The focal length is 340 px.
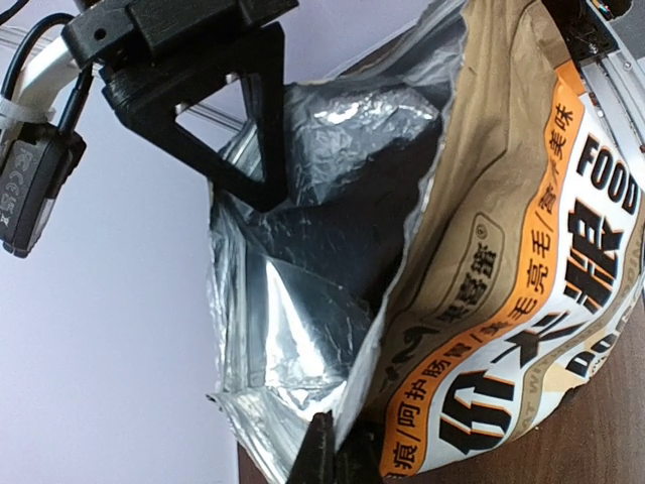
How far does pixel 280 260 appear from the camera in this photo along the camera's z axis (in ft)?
0.45

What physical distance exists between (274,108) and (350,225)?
0.06 metres

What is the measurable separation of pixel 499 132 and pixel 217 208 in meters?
0.12

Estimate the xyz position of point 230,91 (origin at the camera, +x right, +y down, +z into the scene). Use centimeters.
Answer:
(-24.8, -39.7, 74.7)

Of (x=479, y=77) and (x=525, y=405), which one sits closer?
(x=479, y=77)

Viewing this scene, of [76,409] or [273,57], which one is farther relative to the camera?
[76,409]

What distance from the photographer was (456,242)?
10.2 cm

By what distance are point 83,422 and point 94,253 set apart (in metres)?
0.33

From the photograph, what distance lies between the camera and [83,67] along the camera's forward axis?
64 millimetres

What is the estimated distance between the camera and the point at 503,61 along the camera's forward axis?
87 millimetres

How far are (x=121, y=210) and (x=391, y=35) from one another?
2.138 feet

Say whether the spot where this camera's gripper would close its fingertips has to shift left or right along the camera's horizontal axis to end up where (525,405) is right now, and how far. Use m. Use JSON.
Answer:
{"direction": "right", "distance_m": 0.095}

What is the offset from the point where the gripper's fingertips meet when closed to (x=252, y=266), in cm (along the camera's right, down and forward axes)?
(-3.3, -4.7, 4.4)

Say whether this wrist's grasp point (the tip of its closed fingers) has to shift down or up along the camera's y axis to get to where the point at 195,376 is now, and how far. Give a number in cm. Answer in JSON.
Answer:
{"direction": "down", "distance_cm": 20.7}

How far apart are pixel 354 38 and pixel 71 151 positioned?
65.1 cm

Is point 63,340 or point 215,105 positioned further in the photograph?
point 215,105

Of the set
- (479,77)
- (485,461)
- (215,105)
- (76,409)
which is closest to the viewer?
(479,77)

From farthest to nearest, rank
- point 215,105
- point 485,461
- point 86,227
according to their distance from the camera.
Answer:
point 215,105, point 86,227, point 485,461

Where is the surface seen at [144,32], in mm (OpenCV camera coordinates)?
(-49, -57, 67)

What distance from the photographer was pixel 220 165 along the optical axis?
0.13 m

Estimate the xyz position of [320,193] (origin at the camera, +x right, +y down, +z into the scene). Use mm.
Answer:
(-4, -26, 148)

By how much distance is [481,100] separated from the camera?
0.09 meters

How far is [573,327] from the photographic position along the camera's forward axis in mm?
124

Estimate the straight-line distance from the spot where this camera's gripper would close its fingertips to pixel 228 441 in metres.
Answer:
0.70

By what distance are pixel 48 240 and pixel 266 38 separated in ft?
2.13

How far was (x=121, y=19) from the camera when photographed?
0.06 metres

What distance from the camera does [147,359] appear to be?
583 millimetres
